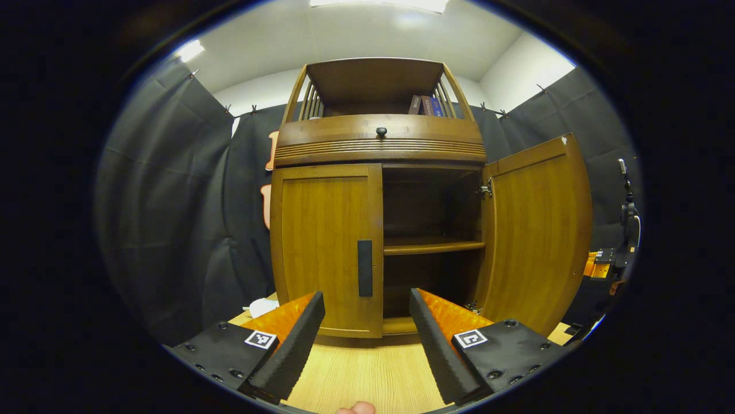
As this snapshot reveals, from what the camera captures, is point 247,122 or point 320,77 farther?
point 247,122

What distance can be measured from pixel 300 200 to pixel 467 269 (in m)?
0.549

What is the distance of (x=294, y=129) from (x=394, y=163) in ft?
0.993

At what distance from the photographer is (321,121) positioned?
0.447 meters

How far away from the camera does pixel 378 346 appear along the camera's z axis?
17.34 inches

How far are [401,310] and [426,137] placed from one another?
0.640 metres

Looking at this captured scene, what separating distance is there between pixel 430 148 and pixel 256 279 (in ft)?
4.050

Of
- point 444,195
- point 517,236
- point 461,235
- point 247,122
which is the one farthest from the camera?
point 247,122

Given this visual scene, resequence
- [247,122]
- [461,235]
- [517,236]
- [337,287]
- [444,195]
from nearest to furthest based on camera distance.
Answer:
[517,236] < [337,287] < [461,235] < [444,195] < [247,122]

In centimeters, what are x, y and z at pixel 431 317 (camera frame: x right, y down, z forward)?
(4.2, 7.8, 9.5)

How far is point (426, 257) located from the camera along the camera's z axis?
735 millimetres

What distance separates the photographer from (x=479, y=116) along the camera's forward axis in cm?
97.6

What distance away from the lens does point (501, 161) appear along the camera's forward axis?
320 mm

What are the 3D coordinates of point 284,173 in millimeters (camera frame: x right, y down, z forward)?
(-207, -105, 426)

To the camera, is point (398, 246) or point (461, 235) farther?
point (461, 235)

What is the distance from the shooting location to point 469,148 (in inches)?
15.98

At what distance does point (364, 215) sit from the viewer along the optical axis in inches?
16.42

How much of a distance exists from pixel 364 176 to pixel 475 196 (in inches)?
12.92

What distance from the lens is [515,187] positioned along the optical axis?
0.281 m

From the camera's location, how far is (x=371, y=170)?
422mm

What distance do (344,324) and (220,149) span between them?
1.243m

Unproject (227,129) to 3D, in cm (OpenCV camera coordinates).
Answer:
(-95.7, -63.8, 88.0)

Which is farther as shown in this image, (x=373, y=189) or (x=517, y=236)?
(x=373, y=189)
